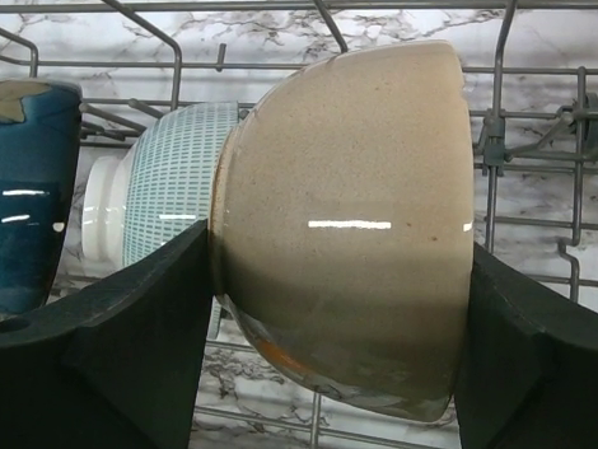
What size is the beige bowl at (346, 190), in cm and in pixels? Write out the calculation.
Physical size: about 8.0 cm
Edge pixels: (336, 398), (346, 54)
Size in the image = sqrt((346 - 336)^2 + (398 - 54)^2) = 344 px
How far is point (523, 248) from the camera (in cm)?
30.2
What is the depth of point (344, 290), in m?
0.10
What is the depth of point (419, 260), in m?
0.10
